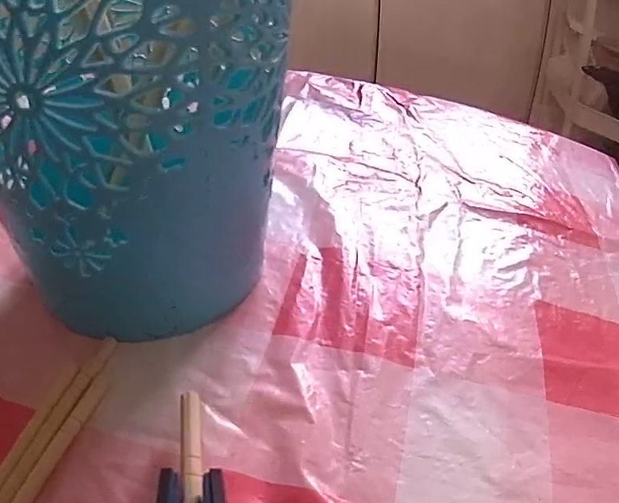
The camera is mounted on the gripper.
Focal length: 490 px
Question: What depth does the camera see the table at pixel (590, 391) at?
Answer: About 16.8 centimetres.

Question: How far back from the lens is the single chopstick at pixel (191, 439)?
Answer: About 13.4 centimetres.

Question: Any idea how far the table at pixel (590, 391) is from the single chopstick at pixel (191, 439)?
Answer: About 15.5 centimetres.

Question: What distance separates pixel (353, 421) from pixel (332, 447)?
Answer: About 1.2 centimetres.

